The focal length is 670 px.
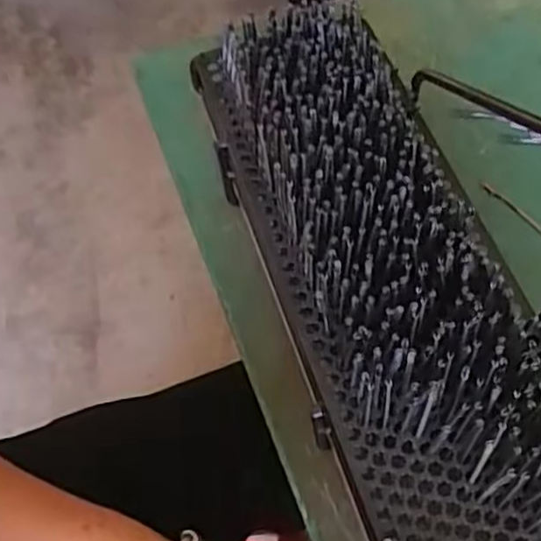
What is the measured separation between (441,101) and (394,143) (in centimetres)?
20.2

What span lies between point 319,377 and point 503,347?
0.112m

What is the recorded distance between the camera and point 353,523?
1.423 feet

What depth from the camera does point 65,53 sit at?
1.664m

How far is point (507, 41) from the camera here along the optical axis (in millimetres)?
661

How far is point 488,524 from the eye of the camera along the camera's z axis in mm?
341

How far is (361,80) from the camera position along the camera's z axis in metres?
0.458

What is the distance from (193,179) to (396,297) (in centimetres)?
29.0

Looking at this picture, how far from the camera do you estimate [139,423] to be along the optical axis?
573 mm

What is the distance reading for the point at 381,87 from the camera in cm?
45.6

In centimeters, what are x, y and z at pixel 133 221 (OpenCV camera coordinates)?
(-24.6, -9.5, 135.9)

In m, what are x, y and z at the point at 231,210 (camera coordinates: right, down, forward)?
(-0.027, -0.049, 0.565)

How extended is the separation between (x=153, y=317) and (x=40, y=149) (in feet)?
1.616

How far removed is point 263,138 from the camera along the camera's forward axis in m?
0.454

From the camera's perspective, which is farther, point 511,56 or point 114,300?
point 114,300

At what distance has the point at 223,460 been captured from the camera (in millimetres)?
525

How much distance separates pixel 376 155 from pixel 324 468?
0.698 ft

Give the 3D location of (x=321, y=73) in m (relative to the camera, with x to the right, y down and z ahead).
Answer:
(0.038, -0.137, 0.465)

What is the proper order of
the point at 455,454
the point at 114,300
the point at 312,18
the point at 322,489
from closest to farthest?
the point at 455,454 < the point at 322,489 < the point at 312,18 < the point at 114,300

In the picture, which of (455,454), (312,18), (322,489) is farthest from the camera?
(312,18)

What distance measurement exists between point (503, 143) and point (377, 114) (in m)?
0.198

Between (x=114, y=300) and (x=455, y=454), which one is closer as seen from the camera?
(x=455, y=454)

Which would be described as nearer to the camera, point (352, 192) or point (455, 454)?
point (455, 454)
